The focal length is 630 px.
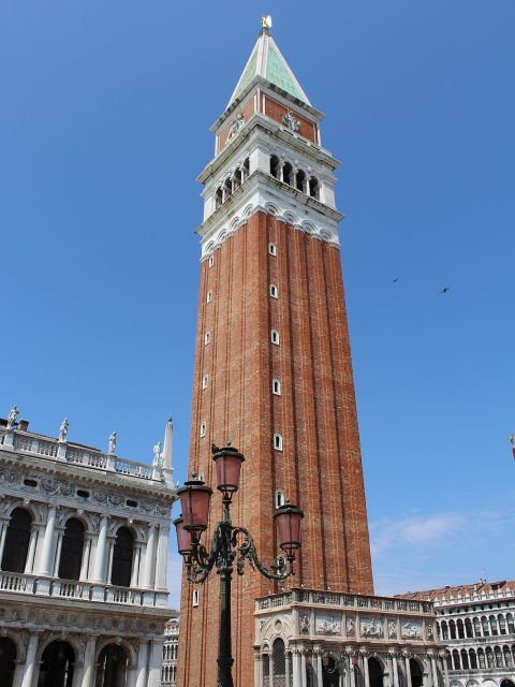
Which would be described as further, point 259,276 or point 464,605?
point 464,605

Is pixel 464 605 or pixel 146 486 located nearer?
pixel 146 486

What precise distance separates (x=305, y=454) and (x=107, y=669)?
17.3 meters

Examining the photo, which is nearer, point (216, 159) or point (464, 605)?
point (216, 159)

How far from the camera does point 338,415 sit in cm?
4353

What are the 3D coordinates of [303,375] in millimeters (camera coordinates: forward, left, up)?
(43188, -3106, -2156)

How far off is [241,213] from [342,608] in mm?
29935

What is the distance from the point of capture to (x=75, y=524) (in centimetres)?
2905

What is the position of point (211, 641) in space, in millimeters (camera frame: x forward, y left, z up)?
(36469, 2623, -17127)

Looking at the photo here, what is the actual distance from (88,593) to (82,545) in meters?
2.17

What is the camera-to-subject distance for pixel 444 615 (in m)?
77.2

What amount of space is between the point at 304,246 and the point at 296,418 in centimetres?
1491

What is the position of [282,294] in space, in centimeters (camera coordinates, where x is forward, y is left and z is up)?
(4541, -181, 350)

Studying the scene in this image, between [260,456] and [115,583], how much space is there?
1140cm

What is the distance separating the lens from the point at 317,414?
139 feet

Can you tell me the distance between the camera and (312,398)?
42.6m

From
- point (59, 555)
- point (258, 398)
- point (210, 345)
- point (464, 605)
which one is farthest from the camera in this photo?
point (464, 605)

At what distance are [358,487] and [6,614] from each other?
23.4 metres

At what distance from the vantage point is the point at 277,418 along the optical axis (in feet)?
131

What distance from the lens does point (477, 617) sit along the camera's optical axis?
2881 inches

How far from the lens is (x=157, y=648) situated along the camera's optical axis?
28844mm

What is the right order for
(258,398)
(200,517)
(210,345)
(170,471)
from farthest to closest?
(210,345) > (258,398) > (170,471) > (200,517)

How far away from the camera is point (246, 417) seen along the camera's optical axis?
1578 inches
